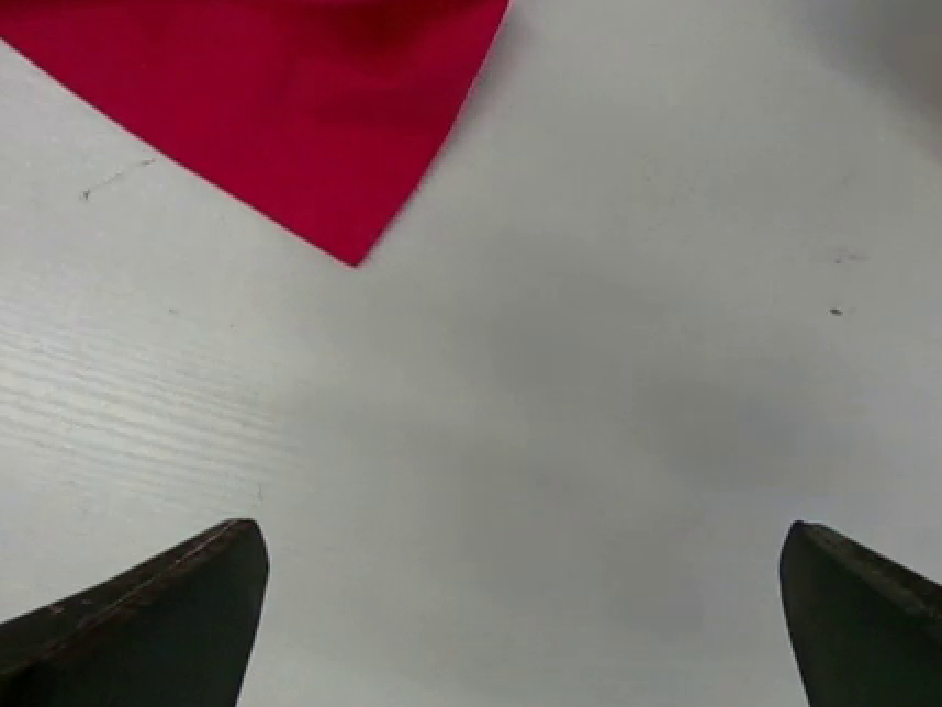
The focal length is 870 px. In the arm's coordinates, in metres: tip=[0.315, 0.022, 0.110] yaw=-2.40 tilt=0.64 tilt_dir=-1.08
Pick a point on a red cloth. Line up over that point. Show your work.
Red cloth: at (290, 42)
Where the gripper would land: (458, 403)
Offset right in the picture ≈ -0.041 m
Offset up in the picture ≈ 0.097 m
Picture right, in the arm's axes = (cos(yaw), sin(yaw)) = (cos(-2.40), sin(-2.40)) = (-0.737, -0.675)
Picture up, in the arm's axes = (-sin(yaw), cos(yaw)) = (0.675, -0.737)
Move = offset right × picture right + offset up × picture up = -0.041 × (-0.737, -0.675) + 0.097 × (0.675, -0.737) = (0.096, -0.044) m
New position = tip + move = (0.315, 0.022) + (0.096, -0.044) = (0.411, -0.022) m
Length of the move = √(0.096² + (-0.044)²) = 0.106 m
Lined up before the move (within 0.02 m)? 0.106 ≥ 0.02, so no
